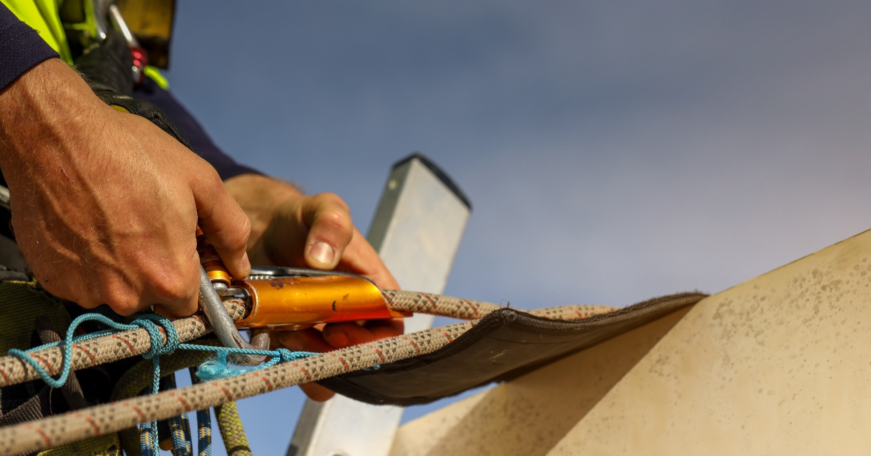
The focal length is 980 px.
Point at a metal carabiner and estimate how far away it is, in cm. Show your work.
Location: (217, 307)
Endpoints: (197, 227), (250, 365)
Apparent span = √((250 − 197)² + (365 − 227)²) = 148 px
Real span ≈ 7.8 cm
Distance from the camera = focal length × real span ÷ apparent span = 980 × 7.8 ÷ 148 = 51.6 cm
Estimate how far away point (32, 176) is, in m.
0.489
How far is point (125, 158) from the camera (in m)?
0.488
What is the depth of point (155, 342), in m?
0.488
